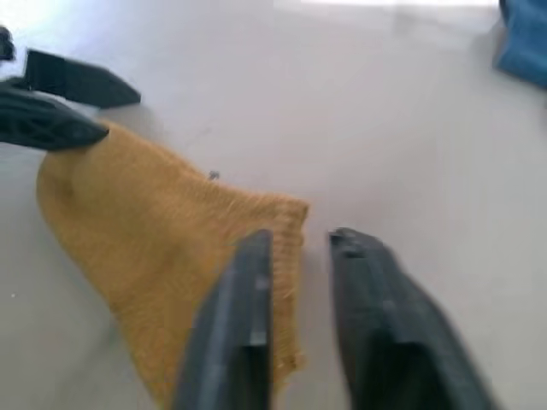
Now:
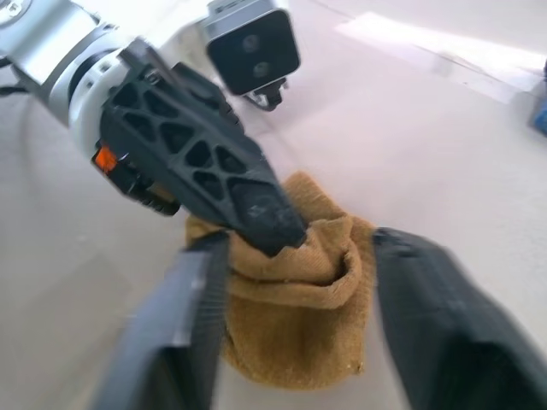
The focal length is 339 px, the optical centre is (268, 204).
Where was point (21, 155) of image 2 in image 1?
out of view
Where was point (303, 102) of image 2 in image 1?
[248, 87]
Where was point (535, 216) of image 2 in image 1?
[516, 166]
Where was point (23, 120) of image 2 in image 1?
out of view
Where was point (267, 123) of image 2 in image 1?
[211, 118]
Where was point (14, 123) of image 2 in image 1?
out of view
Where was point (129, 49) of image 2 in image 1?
out of view
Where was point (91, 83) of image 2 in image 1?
out of view
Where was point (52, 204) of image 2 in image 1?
out of view
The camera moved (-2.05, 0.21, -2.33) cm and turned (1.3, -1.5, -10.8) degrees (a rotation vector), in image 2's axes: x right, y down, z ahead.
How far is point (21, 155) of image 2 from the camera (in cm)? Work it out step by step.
Match in image 1: out of view, so can't triangulate
Depth ≈ 23.9 cm
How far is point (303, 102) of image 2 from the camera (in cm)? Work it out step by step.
Match in image 1: (248, 87)
Lens distortion: small
With the camera's turn undone = (248, 87) rotated by (-1.3, 1.5, 10.8) degrees = (278, 95)
Parallax in x = 278 − 303 = -25 px
Pixels from centre = 278 − 268 = 10 px
Depth = (focal length × move right − pixels from centre × move ahead) ÷ parallax = (339 × (-2.05) − 10 × (-2.33)) ÷ (-25) = (-694.95 − (-23.3)) ÷ (-25) = -671.65 ÷ (-25) = 26.9 cm
